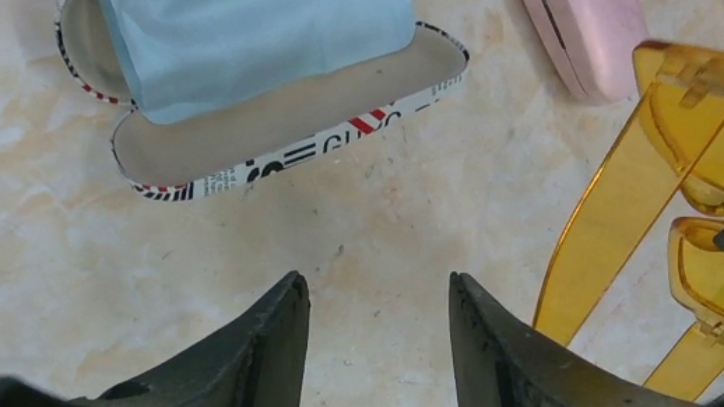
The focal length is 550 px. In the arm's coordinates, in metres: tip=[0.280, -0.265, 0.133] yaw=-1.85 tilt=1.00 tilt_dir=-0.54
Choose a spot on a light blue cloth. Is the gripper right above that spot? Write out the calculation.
Light blue cloth: pixel (215, 28)
Spot straight below the gripper: (288, 277)
Gap right in the picture ≈ -0.039 m
Gap up in the picture ≈ 0.099 m
Picture right, in the arm's axes = (cos(yaw), sin(yaw)) = (cos(-1.85), sin(-1.85)) = (-0.276, -0.961)
Picture up, in the arm's axes = (-sin(yaw), cos(yaw)) = (0.961, -0.276)
Move = gap right × picture right + gap up × picture up = -0.039 × (-0.276, -0.961) + 0.099 × (0.961, -0.276) = (0.106, 0.010) m
Goal = tip + move = (0.280, -0.265) + (0.106, 0.010) = (0.386, -0.255) m
Length of the move = √(0.106² + 0.010²) = 0.106 m
Lined up (within 0.02 m)? 0.106 ≥ 0.02, so no
